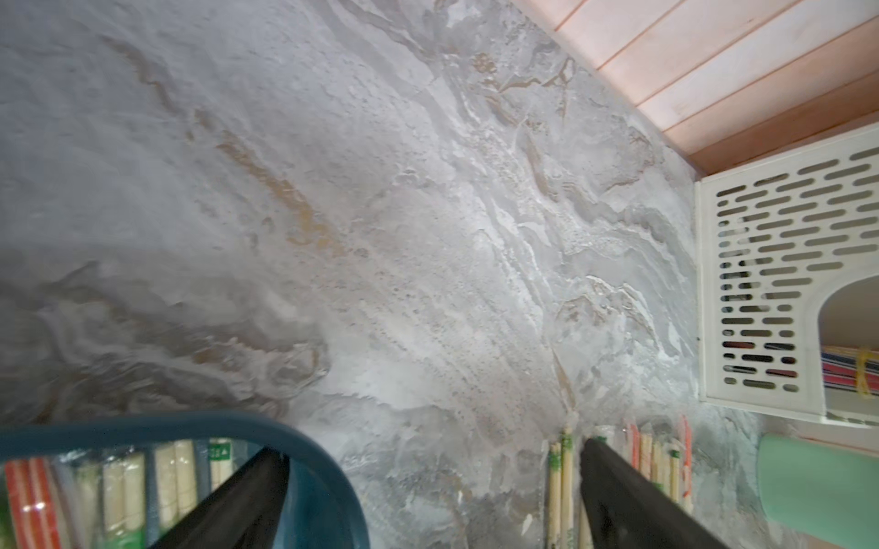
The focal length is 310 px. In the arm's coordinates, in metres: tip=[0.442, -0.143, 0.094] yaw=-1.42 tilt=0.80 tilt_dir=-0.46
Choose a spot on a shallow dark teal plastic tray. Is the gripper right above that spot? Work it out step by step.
Shallow dark teal plastic tray: at (318, 504)
Going straight down, the gripper lands at: (358, 407)
Error right in the image: about -0.018 m
Error up in the image: about -0.037 m
Image right, in the arm's axes = (cos(yaw), sin(yaw)) = (cos(-1.42), sin(-1.42)) = (0.150, -0.989)
Image up, in the arm's axes = (-sin(yaw), cos(yaw)) = (0.989, 0.150)
Move = error right * image right + error up * image up = -0.018 * (0.150, -0.989) + (-0.037) * (0.989, 0.150) = (-0.039, 0.012) m
New position = tip + move = (0.442, -0.143) + (-0.039, 0.012) = (0.403, -0.131) m
Length of the move = sqrt((-0.039)^2 + 0.012^2) = 0.041 m
Lined up (within 0.02 m)? 0.041 >= 0.02, so no
